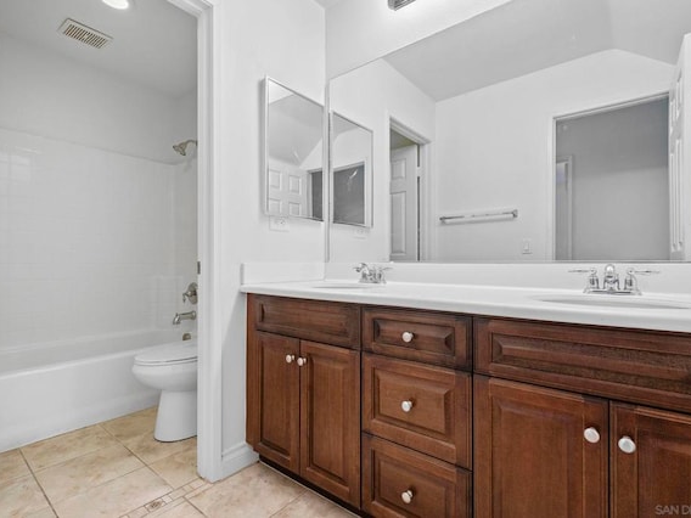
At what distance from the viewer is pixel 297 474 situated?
1.55 metres

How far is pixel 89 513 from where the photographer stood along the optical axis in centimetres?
144

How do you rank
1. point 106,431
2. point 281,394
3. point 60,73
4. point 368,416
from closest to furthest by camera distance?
point 368,416
point 281,394
point 106,431
point 60,73

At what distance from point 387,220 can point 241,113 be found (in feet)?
2.89

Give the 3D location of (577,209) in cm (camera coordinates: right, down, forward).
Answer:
(89, -19, 143)

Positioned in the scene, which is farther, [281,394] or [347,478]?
[281,394]

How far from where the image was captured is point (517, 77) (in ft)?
5.20

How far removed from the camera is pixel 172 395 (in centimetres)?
207

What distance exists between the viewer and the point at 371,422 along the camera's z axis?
1.25 metres

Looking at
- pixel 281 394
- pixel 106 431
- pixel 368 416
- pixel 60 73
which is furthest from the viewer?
pixel 60 73

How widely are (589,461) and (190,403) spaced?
1.91 m

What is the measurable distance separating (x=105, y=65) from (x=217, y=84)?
1674 mm

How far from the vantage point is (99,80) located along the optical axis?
2.80m

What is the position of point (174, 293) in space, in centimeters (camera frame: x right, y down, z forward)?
(-139, 28, 314)

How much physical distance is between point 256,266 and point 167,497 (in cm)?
100

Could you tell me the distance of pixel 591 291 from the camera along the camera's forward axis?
1263 millimetres

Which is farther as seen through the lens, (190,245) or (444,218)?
(190,245)

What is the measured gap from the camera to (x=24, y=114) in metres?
2.49

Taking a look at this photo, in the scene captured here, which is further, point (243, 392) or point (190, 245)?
point (190, 245)

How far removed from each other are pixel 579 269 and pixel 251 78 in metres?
1.66

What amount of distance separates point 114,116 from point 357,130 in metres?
1.96

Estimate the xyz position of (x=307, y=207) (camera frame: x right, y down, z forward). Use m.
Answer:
(-0.21, -0.29, 2.10)

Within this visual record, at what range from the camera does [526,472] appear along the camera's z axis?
3.04ft
